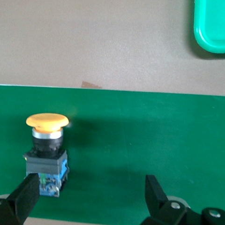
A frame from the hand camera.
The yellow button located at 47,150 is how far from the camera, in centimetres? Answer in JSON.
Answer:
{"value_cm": 16.4}
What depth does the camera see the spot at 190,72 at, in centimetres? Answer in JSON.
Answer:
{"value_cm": 24.9}
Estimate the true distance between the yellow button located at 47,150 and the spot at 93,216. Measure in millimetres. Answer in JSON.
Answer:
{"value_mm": 93}
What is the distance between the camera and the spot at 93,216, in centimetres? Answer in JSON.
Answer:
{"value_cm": 19.5}
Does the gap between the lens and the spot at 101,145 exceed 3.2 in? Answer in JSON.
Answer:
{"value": true}
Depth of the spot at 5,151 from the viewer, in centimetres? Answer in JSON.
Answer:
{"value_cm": 19.2}
